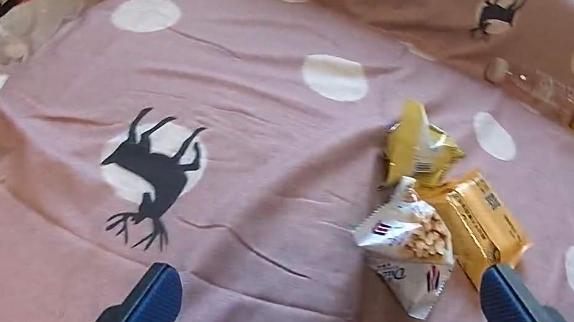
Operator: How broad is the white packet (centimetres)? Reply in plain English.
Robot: 5.2cm, roughly.
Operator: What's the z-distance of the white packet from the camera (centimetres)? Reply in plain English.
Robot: Close to 20.4cm.
